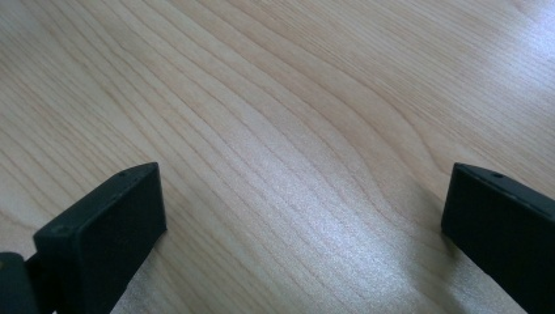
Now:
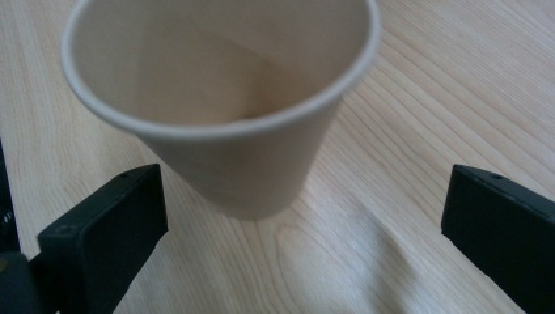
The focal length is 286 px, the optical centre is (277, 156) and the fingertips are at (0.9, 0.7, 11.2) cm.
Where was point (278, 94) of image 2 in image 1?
out of view
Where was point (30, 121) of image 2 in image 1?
out of view
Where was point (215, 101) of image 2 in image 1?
out of view
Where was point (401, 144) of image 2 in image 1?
[112, 43]
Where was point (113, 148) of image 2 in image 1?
out of view
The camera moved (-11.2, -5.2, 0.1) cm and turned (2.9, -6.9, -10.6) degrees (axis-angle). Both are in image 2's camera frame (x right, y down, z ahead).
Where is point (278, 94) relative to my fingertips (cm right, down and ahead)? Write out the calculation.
In image 1: out of view, so can't triangulate
Depth ≈ 14.0 cm
Right of the camera = (x - centre x) · depth / focal length = (278 - 277) · 14.0 / 286 = 0.0 cm
Down from the camera = (y - centre y) · depth / focal length = (94 - 156) · 14.0 / 286 = -3.0 cm
Offset = (right, down, depth) - fingertips = (0.0, -3.0, 14.0) - (0.9, 0.7, 11.2) = (-0.9, -3.7, 2.8) cm
Between the fingers? no
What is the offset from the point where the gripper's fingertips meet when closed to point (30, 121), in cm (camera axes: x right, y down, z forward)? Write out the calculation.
In image 1: out of view, so can't triangulate
Depth ≈ 15.8 cm
Right of the camera ≈ -13.8 cm
Down from the camera ≈ -2.0 cm
Offset = (right, down, depth) - fingertips = (-13.8, -2.0, 15.8) - (0.9, 0.7, 11.2) = (-14.7, -2.7, 4.6) cm
Between the fingers? no
